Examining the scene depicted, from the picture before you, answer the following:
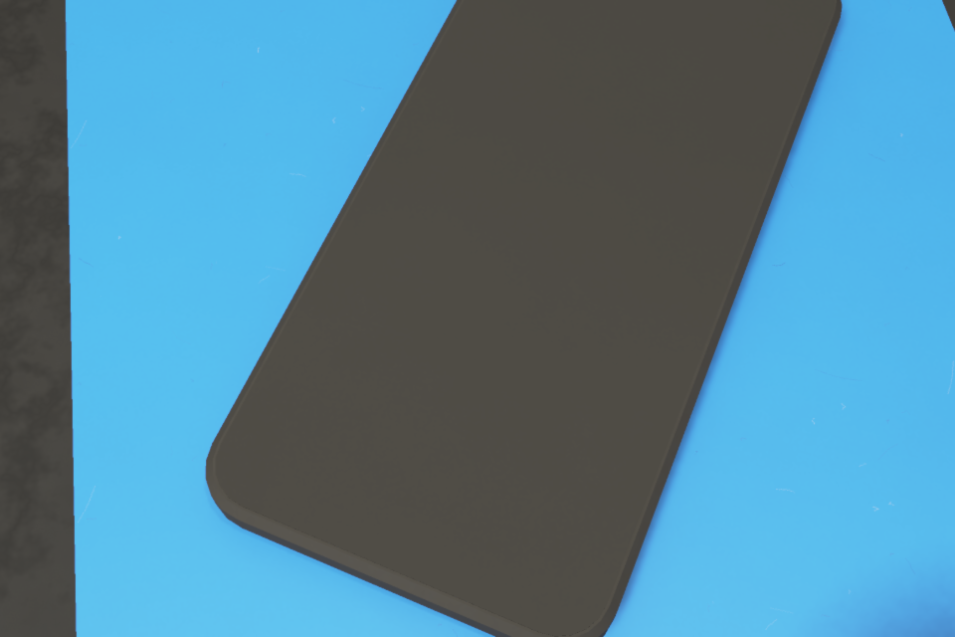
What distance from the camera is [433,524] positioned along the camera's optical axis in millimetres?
211

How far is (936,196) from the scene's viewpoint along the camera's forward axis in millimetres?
250

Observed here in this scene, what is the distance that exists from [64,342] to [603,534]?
583 mm

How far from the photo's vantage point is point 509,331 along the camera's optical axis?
22.7 cm

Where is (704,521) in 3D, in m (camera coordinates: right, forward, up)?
(0.040, 0.220, -0.035)

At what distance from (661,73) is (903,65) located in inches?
2.12

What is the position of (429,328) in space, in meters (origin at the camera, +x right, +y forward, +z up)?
(-0.009, 0.227, -0.002)

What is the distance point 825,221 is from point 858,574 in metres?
0.07

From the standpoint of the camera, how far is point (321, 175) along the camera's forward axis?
0.825 ft

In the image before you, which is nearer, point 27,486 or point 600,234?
point 600,234

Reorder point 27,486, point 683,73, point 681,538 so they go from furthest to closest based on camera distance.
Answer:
point 27,486 > point 683,73 > point 681,538

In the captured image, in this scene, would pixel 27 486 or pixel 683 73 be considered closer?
pixel 683 73

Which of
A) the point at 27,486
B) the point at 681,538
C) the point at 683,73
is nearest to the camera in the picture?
the point at 681,538

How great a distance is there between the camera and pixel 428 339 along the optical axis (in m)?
0.23

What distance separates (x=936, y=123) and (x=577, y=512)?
0.376 ft

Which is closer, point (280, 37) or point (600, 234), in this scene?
point (600, 234)

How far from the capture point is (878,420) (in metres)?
0.23

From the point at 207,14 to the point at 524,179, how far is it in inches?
3.21

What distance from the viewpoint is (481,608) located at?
8.08 inches

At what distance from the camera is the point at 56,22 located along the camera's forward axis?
836 millimetres

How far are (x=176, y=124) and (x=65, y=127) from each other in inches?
22.94

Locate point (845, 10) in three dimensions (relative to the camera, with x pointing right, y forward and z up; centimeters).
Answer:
(7.9, 27.1, 6.6)

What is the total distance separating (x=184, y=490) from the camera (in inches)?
8.75
